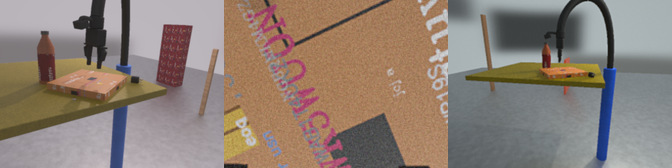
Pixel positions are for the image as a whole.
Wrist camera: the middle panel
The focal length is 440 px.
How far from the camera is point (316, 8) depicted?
19.6 centimetres

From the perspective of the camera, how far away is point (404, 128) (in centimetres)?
21.5

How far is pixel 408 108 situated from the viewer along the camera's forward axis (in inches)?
8.37

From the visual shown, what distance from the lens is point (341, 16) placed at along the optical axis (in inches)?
7.81

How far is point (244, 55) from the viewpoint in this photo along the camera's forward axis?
19.6 cm

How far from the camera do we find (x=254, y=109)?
20.2cm

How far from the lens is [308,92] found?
20.4cm

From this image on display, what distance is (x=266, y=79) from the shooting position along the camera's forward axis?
0.200 meters
